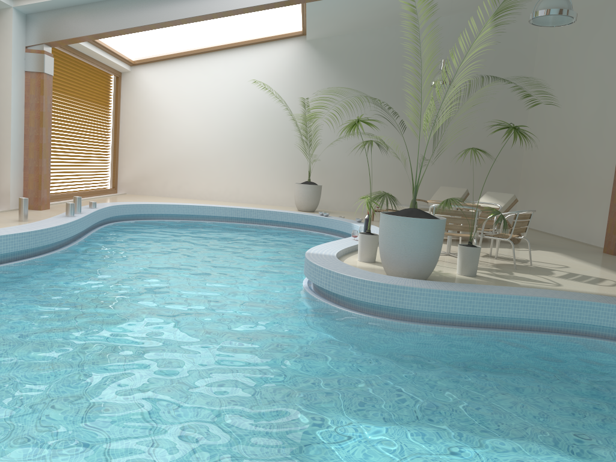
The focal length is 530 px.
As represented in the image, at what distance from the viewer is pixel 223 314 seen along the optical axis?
179 inches

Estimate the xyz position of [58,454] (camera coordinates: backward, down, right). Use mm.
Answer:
(-2278, 954, -1065)

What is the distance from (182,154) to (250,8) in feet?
19.1

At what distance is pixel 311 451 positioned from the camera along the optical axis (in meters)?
2.46

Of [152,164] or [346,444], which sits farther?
[152,164]

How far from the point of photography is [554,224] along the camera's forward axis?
11534 mm

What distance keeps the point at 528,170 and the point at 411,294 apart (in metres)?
9.81

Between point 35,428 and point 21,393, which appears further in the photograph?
point 21,393

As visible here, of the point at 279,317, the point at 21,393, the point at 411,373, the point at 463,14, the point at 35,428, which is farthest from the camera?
the point at 463,14

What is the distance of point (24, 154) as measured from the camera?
8.59m

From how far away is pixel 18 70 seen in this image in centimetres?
826

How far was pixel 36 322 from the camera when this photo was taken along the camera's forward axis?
397 centimetres

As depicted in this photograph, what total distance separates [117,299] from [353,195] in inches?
372

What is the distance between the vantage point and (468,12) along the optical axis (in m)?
13.1

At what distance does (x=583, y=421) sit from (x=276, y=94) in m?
11.5

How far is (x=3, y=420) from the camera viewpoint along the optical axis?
8.26 feet

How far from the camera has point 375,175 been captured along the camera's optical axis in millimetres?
13578

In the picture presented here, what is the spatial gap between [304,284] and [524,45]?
10.4 m

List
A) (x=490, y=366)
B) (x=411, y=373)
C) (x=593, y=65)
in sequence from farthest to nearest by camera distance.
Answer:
(x=593, y=65) > (x=490, y=366) > (x=411, y=373)

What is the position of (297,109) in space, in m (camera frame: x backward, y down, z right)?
(-13.38, -3.04, -0.26)

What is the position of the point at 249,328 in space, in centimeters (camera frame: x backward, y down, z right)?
(-423, 77, -46)

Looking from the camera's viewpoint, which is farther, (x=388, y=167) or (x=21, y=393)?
(x=388, y=167)

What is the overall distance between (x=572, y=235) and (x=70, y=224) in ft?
30.3
